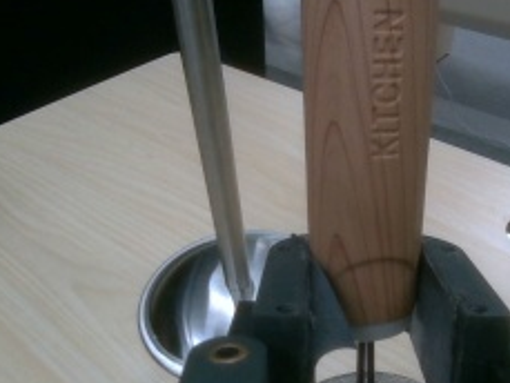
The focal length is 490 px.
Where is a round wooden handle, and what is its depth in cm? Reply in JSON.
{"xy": [368, 14], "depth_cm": 7.9}
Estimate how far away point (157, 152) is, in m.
0.501
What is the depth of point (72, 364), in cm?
32.1
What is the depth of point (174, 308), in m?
0.349
